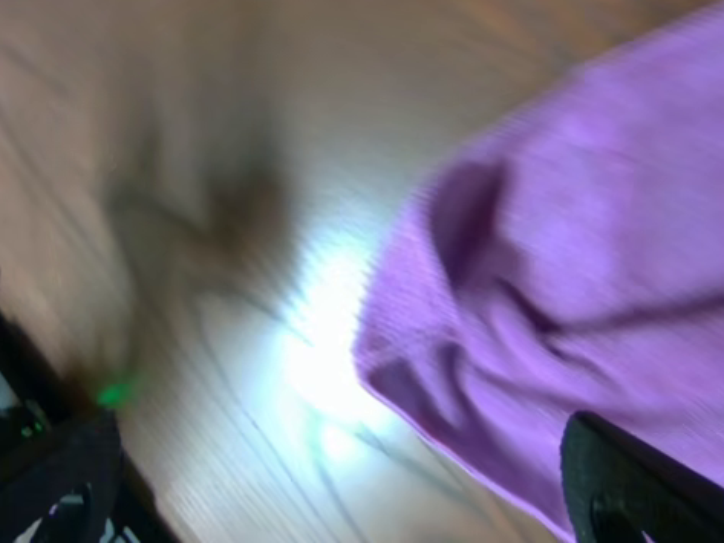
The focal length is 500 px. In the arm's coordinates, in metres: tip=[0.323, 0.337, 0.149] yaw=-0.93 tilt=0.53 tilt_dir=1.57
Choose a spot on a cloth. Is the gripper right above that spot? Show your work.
Cloth: at (600, 283)
Where the gripper would land: (474, 305)
Error right in the picture ≈ 0.052 m
Error up in the picture ≈ 0.013 m
Picture right, in the arm's axes = (cos(yaw), sin(yaw)) = (cos(-0.93), sin(-0.93)) = (0.598, -0.802)
Picture up, in the arm's axes = (-sin(yaw), cos(yaw)) = (0.802, 0.598)
Move = error right · picture right + error up · picture up = 0.052 · (0.598, -0.802) + 0.013 · (0.802, 0.598) = (0.042, -0.034) m
New position = tip + move = (0.323, 0.337) + (0.042, -0.034) = (0.365, 0.303) m
Distance to move = √(0.042² + (-0.034)²) = 0.054 m
Lined up (within 0.02 m)? 0.054 ≥ 0.02, so no
